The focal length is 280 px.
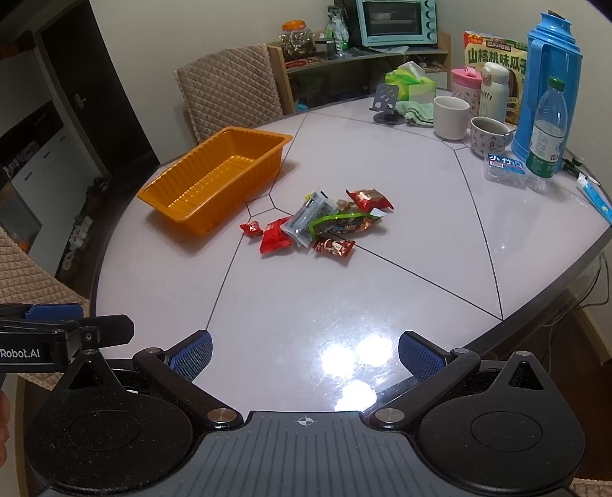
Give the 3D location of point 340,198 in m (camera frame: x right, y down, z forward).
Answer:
(0.058, -0.111, 0.475)

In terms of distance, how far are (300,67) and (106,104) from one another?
8.143ft

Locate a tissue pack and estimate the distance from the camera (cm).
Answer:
[411,82], 62.2 cm

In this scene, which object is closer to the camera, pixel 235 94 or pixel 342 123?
pixel 342 123

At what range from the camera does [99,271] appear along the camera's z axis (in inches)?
19.19

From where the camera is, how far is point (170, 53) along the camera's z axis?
102.1cm

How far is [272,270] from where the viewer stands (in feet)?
1.33

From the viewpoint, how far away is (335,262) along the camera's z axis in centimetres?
39.5

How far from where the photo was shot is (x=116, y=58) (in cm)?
91.5

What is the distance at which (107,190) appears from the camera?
95.58 inches

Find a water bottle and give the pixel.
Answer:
[547, 130]

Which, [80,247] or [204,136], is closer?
[204,136]

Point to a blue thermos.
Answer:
(556,57)

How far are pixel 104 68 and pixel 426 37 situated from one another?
285.4cm

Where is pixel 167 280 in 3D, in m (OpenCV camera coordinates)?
(-0.229, 0.028, 0.430)

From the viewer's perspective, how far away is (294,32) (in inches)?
40.32

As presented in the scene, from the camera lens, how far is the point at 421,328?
31.1cm

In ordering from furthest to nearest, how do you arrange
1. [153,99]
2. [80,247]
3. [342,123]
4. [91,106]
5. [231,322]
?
1. [91,106]
2. [80,247]
3. [153,99]
4. [342,123]
5. [231,322]

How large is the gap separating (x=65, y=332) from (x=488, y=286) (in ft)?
1.41

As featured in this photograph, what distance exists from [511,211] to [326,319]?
366 mm
